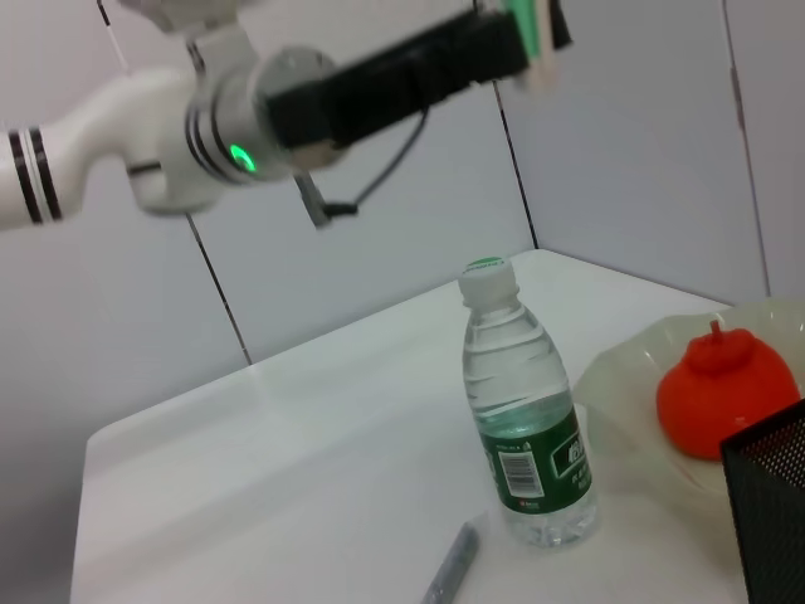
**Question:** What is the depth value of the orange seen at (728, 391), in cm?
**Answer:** Close to 48.1 centimeters.

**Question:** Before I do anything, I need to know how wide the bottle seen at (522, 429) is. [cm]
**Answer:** Probably around 5.8 centimeters.

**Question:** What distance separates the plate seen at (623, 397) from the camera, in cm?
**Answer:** 53.4 centimeters.

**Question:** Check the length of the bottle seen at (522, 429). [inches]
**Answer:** I'd guess 7.0 inches.

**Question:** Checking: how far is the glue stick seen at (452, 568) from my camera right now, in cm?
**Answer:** It's roughly 45.7 centimeters from the lens.

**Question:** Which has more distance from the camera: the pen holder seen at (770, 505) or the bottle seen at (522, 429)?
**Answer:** The bottle is the farther one.

